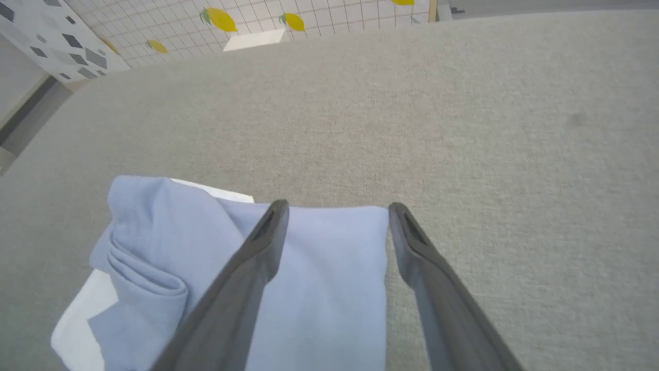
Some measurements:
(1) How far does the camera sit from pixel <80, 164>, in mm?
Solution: ~333 mm
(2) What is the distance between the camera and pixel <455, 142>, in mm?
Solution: ~214 mm
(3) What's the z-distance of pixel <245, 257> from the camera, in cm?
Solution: ~7.7 cm
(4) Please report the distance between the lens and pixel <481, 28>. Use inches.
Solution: ~11.8 in
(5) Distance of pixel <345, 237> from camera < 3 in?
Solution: no
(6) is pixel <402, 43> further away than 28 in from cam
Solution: no
